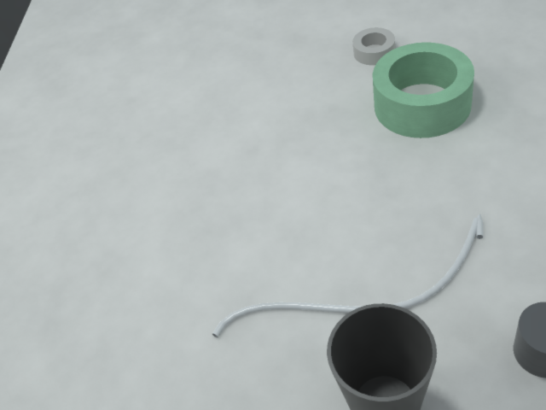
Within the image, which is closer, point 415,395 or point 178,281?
point 415,395

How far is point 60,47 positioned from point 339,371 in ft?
2.315

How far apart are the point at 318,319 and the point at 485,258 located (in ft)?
0.561

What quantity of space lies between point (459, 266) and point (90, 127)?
19.57 inches

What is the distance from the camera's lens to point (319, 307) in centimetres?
63.0

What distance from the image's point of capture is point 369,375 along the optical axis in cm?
57.3

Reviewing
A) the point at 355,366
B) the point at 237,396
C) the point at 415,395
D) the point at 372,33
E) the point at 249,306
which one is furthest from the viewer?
the point at 372,33

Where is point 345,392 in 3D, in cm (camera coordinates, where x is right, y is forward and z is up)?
(5.3, 49.1, -13.6)

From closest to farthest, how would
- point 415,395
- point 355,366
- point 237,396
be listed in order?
point 415,395 → point 355,366 → point 237,396

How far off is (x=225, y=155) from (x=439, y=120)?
9.74 inches

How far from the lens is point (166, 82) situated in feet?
2.964

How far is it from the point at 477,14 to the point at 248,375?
57.9cm

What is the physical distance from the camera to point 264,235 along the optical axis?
2.312 feet

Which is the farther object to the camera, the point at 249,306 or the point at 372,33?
the point at 372,33

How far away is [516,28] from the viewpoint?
2.826 ft

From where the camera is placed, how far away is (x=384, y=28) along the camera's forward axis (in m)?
0.874

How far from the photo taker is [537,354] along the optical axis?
0.538 meters

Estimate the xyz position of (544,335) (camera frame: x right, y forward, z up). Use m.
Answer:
(0.218, 0.540, -0.104)

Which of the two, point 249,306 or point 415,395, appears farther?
point 249,306

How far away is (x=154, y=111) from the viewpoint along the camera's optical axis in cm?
86.7

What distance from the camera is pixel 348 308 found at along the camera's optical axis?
0.623 m

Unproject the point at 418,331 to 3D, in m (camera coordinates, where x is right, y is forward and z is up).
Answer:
(0.110, 0.510, -0.096)

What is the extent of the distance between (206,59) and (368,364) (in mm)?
519
